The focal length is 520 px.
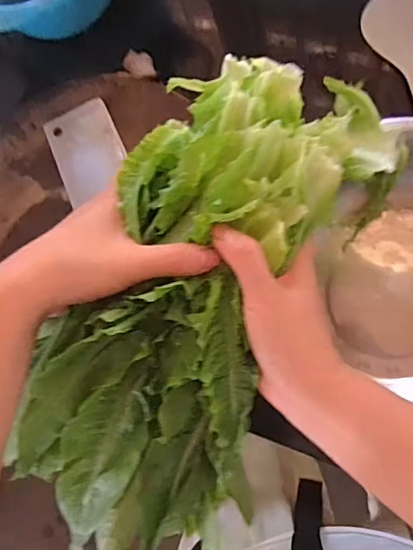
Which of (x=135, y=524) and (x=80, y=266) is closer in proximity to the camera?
(x=80, y=266)

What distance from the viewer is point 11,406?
32.0 cm

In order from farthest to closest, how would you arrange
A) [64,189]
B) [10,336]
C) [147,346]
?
[64,189]
[147,346]
[10,336]

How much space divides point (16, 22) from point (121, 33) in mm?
186

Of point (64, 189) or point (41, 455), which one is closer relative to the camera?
point (41, 455)

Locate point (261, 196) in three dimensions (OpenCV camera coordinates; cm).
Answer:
(3.5, -4.9, 33.2)

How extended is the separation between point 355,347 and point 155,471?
1.016 feet

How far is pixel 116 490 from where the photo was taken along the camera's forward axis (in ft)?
1.141

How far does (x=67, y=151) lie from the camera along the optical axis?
2.080 ft

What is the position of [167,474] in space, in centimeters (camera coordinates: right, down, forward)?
(-2.8, 14.3, 35.8)

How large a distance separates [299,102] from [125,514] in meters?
0.302

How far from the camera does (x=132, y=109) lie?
0.630 metres

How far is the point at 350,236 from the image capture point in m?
0.590

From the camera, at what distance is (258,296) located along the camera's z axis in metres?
0.321

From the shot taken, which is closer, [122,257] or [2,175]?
[122,257]

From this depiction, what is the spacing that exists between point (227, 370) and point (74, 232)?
13.2 cm

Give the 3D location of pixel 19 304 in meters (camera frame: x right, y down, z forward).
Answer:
(-0.108, 0.018, 0.307)

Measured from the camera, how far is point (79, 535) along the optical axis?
37.4cm

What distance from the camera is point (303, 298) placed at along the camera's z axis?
0.326 meters

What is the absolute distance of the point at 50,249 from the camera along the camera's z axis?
32.3cm

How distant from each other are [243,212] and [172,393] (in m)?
0.128

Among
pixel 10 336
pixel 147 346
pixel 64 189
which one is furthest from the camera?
pixel 64 189

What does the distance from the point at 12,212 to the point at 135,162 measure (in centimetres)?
34.2
